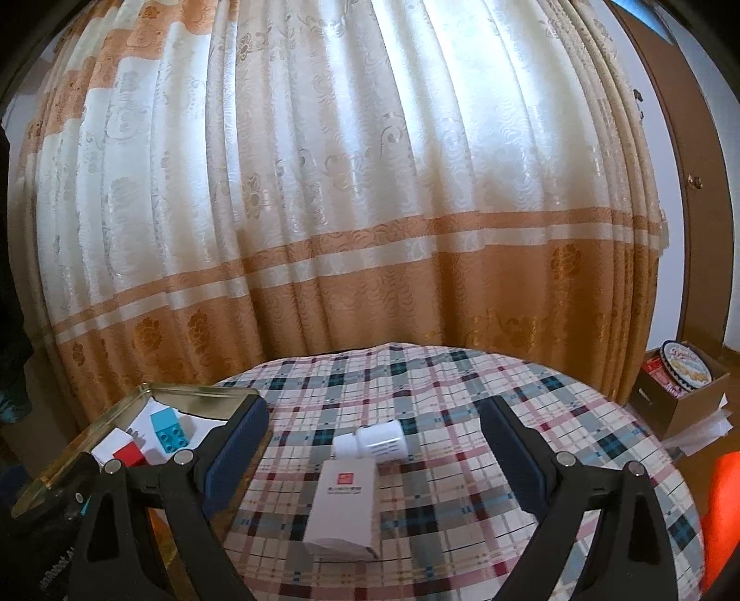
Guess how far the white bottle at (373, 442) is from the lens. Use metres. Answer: About 0.21 m
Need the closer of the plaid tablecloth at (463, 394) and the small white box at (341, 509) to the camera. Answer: The small white box
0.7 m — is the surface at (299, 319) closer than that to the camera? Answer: Yes
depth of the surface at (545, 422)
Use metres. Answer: About 0.21 m
